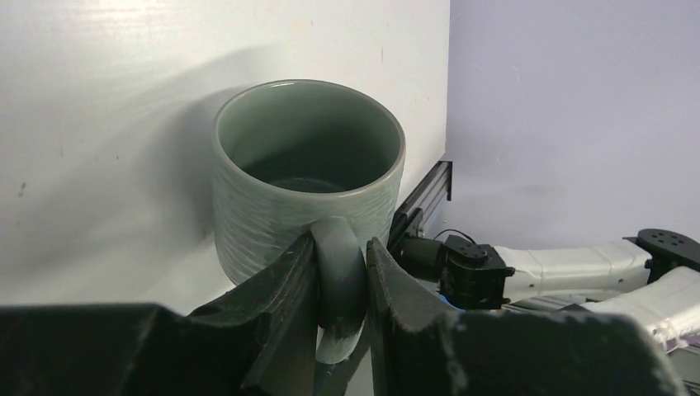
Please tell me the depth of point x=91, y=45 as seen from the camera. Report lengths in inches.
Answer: About 6 inches
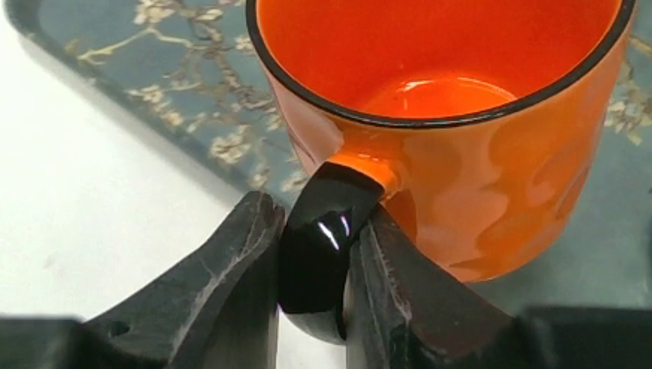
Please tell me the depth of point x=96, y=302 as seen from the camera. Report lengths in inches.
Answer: About 10 inches
